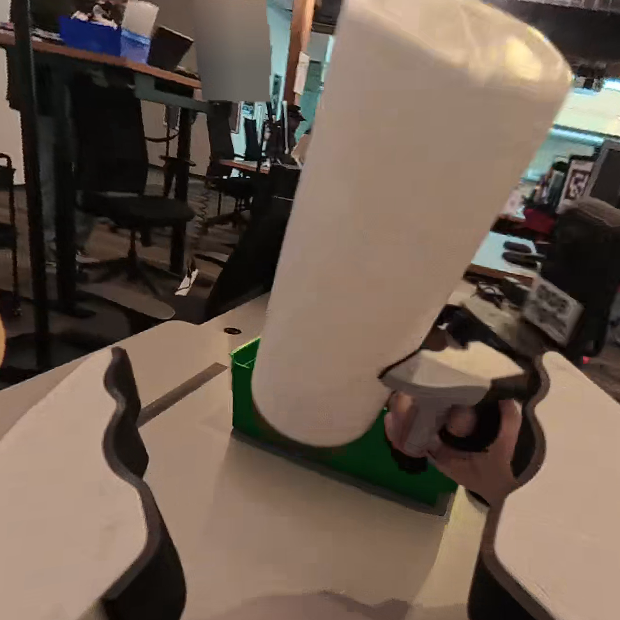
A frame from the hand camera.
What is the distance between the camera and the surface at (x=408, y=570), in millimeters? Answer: ~447 millimeters.
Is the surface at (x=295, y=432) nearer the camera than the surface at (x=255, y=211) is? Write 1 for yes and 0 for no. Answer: 1
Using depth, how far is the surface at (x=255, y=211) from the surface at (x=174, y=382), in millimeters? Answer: ~603 millimeters.
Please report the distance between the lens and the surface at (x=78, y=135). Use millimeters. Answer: ~2789 millimeters.
